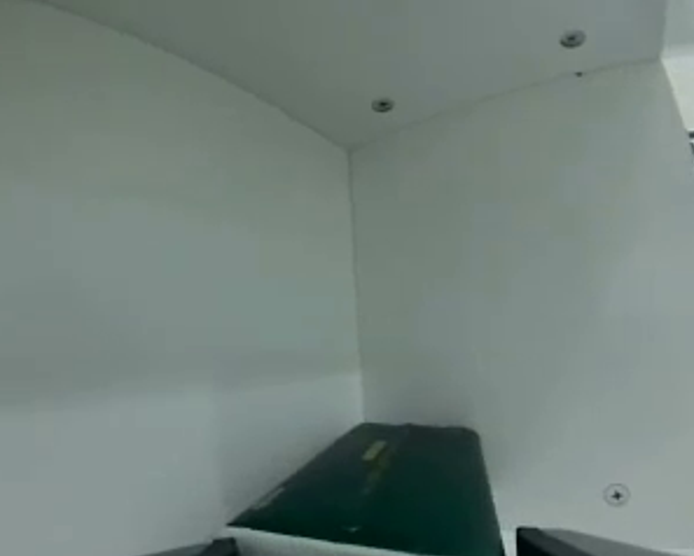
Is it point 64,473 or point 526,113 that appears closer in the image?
point 64,473

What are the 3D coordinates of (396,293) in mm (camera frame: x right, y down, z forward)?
(35, 11, 254)

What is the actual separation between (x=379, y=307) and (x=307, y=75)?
0.529 feet

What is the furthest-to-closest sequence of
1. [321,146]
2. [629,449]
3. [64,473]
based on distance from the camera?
[321,146] > [629,449] > [64,473]

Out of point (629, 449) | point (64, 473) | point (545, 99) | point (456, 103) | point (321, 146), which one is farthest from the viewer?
point (321, 146)

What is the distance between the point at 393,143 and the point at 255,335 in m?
0.178

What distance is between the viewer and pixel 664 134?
159 mm

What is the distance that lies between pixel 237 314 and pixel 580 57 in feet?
0.818

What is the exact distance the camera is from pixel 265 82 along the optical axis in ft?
0.695

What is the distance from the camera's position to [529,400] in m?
0.187

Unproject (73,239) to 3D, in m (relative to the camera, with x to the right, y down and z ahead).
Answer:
(-0.110, -0.020, 0.128)

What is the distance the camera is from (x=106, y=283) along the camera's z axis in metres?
0.136

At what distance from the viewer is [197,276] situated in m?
0.172

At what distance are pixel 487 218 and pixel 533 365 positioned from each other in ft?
0.322

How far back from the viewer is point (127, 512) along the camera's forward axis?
117 mm

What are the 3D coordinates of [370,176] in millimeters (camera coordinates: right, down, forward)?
(18, -80, 280)

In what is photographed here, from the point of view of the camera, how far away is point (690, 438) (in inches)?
4.98

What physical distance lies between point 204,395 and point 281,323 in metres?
0.065

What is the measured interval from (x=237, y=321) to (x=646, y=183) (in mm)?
241

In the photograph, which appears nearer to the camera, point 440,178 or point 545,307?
point 545,307

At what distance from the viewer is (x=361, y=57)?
19.7cm

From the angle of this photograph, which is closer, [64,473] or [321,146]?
[64,473]

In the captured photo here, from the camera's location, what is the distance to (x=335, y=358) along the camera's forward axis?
243mm
